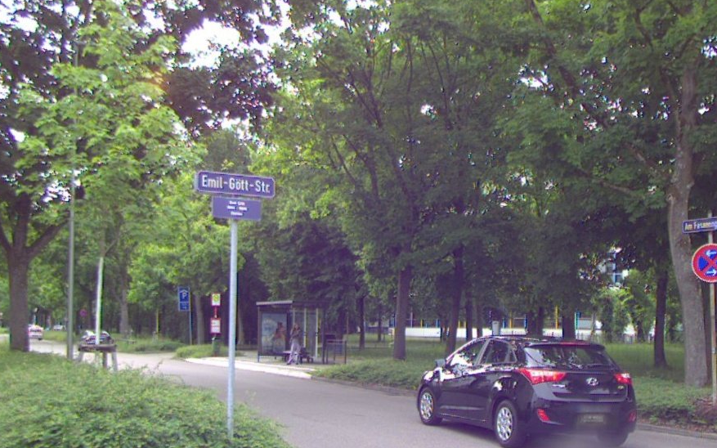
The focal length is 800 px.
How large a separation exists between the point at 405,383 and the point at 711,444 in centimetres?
1039

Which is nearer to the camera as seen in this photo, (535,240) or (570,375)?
(570,375)

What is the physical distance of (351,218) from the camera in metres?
23.6

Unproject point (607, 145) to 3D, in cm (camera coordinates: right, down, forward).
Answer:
(559, -165, 1818)

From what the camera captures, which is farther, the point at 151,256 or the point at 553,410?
the point at 151,256

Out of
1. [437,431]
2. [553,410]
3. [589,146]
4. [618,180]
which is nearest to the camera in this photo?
[553,410]

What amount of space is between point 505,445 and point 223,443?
3.99m

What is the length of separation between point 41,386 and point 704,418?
32.0 ft

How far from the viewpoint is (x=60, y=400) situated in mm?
7884

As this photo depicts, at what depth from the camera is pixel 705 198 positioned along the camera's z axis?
18.9 m

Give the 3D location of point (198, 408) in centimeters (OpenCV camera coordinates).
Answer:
(-164, 181, 813)

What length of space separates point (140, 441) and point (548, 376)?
492 centimetres

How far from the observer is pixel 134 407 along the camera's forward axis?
786 cm

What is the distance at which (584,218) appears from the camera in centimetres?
2147

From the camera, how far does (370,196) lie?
923 inches

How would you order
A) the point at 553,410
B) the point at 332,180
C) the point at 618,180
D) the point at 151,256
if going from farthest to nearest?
the point at 151,256 → the point at 332,180 → the point at 618,180 → the point at 553,410

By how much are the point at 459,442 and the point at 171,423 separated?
4021mm

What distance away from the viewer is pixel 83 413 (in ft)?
24.8

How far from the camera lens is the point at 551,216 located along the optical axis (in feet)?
75.2

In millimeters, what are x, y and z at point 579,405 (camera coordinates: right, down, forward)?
(2727, 2140, 9705)

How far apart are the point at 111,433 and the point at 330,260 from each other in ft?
106

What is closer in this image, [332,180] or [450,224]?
[450,224]

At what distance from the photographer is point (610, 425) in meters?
9.62
